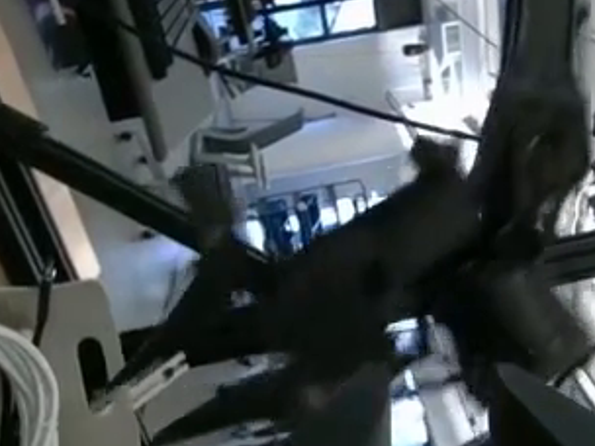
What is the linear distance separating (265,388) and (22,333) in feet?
0.621

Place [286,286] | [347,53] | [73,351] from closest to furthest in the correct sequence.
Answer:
[286,286], [73,351], [347,53]

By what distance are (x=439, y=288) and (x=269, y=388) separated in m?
0.100

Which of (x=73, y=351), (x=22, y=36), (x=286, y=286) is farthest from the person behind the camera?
(x=22, y=36)

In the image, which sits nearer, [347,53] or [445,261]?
[445,261]

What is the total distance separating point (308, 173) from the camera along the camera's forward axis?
395.9 centimetres

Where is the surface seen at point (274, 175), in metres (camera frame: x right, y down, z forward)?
(-0.122, -0.286, 3.965)

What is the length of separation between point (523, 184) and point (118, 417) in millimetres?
318

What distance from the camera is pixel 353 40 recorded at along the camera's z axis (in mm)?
4019

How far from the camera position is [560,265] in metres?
0.517

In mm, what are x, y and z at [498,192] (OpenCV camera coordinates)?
(102, -15, 313)

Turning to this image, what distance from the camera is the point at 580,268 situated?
0.517 metres

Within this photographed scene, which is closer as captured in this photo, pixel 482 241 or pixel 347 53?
pixel 482 241

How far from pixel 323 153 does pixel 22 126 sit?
3.510 meters

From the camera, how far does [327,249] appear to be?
0.312 meters

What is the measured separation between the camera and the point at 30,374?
0.429 meters

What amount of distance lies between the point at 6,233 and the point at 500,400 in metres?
0.474

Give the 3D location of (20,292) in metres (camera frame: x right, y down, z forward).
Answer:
(-0.158, 0.041, 0.386)

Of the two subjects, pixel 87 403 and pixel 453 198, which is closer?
pixel 453 198

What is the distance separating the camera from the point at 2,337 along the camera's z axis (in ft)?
1.326

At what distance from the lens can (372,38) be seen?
401.5cm

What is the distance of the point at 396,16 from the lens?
156.43 inches

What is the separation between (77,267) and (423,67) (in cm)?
374.1
